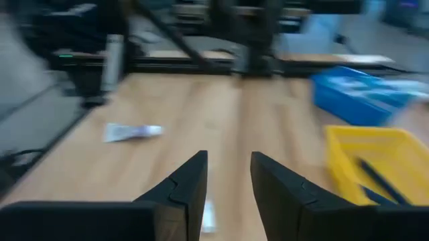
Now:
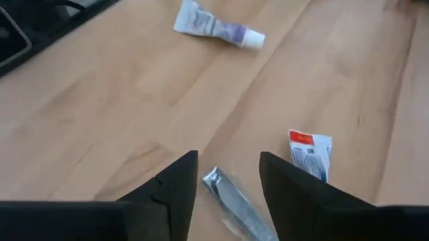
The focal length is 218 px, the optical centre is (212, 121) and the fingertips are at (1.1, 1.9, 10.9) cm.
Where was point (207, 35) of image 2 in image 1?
[126, 137]
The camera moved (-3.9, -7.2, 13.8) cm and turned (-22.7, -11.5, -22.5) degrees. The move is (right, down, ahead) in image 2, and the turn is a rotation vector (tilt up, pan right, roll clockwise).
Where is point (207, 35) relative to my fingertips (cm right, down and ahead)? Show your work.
In image 1: (126, 137)
Lens distortion: small
Corrected for the turn = (126, 137) rotated by (22.7, 11.5, 22.5) degrees = (186, 24)
Parallax in x = 186 - 207 = -21 px
Pixels from centre = 186 - 212 = -26 px
Depth = (focal length · move right - pixels from centre · move ahead) / parallax = (218 · (-3.9) - (-26) · 13.8) / (-21) = (-850.2 - (-358.8)) / (-21) = -491.4 / (-21) = 23.4 cm
Right of the camera ≈ -0.6 cm
Down from the camera ≈ -9.4 cm
From the fingertips = (right, down, depth) - fingertips = (-0.6, -9.4, 23.4) - (1.1, 1.9, 10.9) = (-1.7, -11.3, 12.5) cm
Between the fingers? no
